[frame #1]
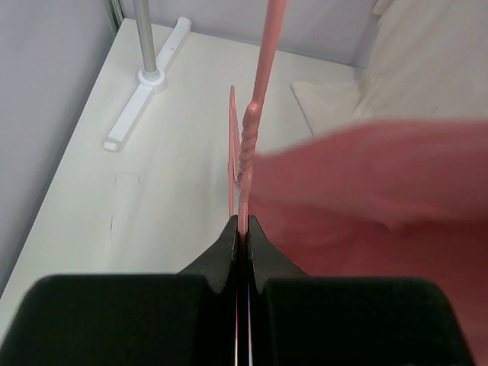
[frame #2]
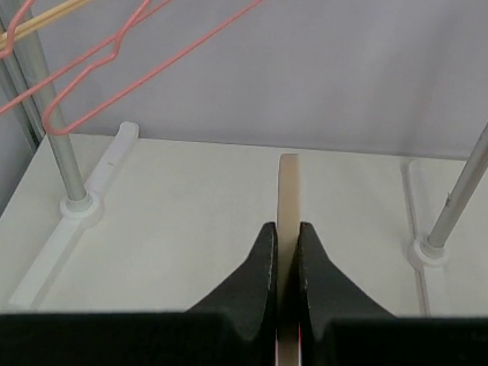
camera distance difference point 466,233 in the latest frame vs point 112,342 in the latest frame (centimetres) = 65.6
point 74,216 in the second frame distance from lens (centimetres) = 67.7
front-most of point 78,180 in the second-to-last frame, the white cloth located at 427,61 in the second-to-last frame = white cloth located at 427,61 in the second-to-last frame
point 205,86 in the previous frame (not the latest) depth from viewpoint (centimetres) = 65.5
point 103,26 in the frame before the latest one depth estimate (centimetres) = 65.6
